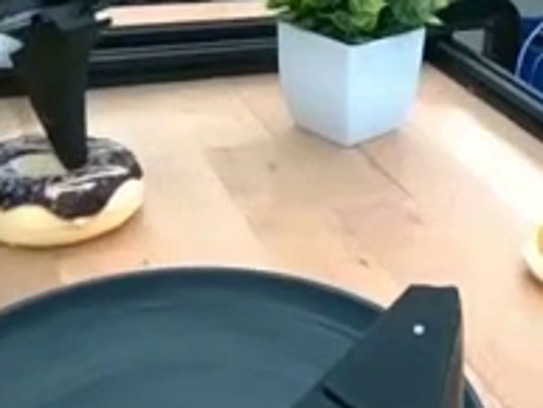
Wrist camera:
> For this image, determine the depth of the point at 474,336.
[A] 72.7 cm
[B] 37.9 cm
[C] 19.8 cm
[B] 37.9 cm
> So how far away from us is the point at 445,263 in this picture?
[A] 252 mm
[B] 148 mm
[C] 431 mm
[C] 431 mm
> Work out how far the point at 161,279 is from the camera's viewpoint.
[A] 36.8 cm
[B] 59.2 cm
[A] 36.8 cm
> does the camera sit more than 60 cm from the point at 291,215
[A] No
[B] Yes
[A] No
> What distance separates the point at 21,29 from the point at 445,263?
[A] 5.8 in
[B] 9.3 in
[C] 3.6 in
[B] 9.3 in
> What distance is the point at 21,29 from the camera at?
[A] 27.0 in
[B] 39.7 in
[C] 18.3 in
[C] 18.3 in
